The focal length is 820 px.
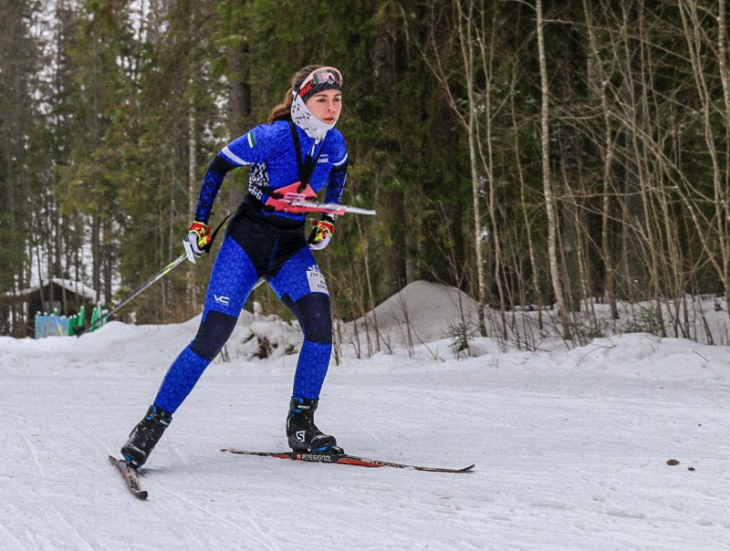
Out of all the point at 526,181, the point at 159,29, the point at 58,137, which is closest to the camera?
the point at 526,181

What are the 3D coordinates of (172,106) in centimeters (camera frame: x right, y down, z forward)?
(-358, -314, 1515)

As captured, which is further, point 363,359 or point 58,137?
point 58,137

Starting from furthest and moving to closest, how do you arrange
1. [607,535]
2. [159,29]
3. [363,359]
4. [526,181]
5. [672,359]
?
[159,29] → [526,181] → [363,359] → [672,359] → [607,535]

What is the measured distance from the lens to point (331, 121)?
13.8 ft

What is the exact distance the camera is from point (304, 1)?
10461mm

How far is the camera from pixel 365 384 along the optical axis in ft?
23.0

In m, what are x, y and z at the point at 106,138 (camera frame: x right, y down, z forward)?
(-4.70, -2.49, 14.82)

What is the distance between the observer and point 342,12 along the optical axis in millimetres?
10859

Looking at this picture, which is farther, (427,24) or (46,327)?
(46,327)

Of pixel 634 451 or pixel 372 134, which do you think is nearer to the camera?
pixel 634 451

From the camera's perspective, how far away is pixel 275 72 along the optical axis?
1145cm

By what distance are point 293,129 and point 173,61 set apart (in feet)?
34.2

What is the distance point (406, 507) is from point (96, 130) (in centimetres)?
3199

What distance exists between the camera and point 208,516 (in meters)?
2.95

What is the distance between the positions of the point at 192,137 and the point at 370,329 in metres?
14.3

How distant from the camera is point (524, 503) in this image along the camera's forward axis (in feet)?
10.1

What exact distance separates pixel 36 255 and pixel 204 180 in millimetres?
38722

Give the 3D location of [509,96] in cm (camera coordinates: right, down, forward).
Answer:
(191, -236, 1076)

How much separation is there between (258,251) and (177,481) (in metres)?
1.22

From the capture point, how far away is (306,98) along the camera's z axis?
4.16 meters

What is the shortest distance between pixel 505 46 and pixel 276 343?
5.13 metres

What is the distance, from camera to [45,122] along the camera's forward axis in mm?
36094
